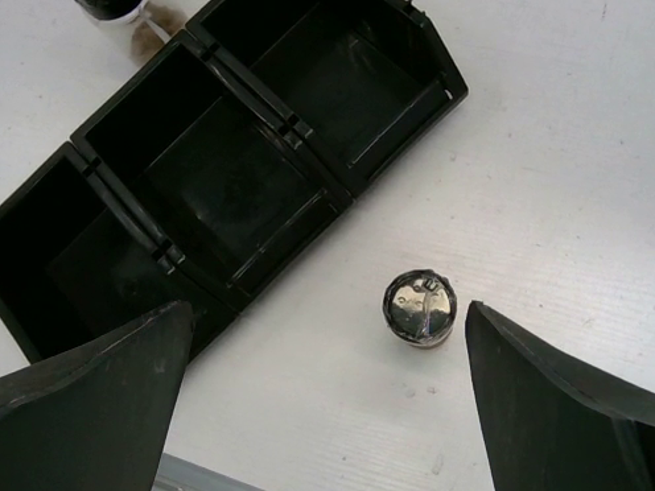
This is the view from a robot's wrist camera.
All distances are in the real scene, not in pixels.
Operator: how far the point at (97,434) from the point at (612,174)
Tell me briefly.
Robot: roughly 392 mm
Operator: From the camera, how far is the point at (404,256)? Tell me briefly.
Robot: 399 mm.
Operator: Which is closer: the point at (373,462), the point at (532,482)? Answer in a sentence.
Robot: The point at (532,482) is nearer the lens.
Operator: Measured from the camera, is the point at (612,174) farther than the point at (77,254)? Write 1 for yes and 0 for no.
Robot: 0
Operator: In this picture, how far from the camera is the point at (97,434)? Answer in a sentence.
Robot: That's 97 mm.
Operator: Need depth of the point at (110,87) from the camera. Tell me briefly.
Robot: Roughly 496 mm.
